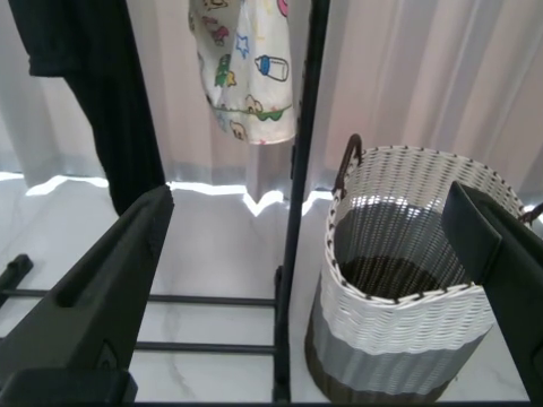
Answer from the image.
The point at (458, 355) vs the point at (332, 77): is the first one nearer the camera?
Answer:
Yes
Between the point at (398, 217) and the point at (332, 77), what's the distance? Use millimetres.
Answer:
Straight line: 550 mm.
What's the depth of the point at (335, 327) in this frame? Use millimetres.
Answer:
547 mm or so.
Figure out whether the point at (8, 257) or the point at (92, 44) is nearer the camera.
Answer:
The point at (92, 44) is in front.
Where along the depth axis is the point at (269, 344), counting from the camera? Use millimetres.
Answer:
I'd estimate 875 mm.
